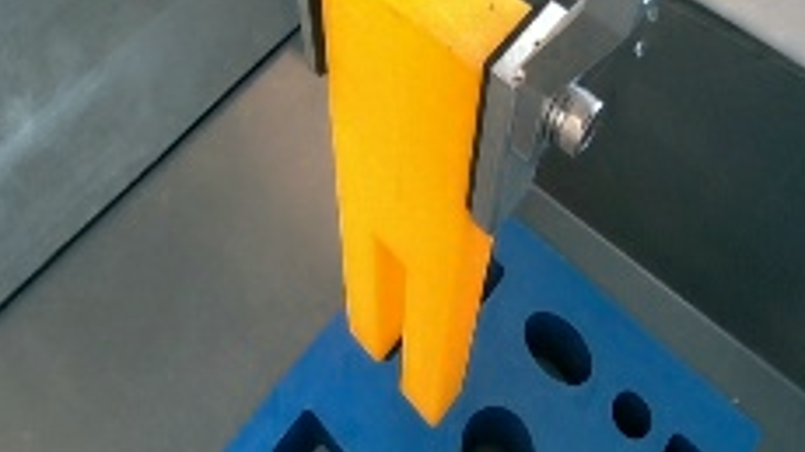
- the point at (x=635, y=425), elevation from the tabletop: 28 mm
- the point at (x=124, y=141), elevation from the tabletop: 22 mm
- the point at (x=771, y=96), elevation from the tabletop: 127 mm
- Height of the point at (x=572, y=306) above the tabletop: 49 mm
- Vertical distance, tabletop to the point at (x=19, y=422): 0 mm
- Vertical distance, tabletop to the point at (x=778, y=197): 86 mm
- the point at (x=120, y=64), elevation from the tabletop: 53 mm
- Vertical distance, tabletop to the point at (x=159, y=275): 0 mm
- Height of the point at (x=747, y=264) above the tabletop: 44 mm
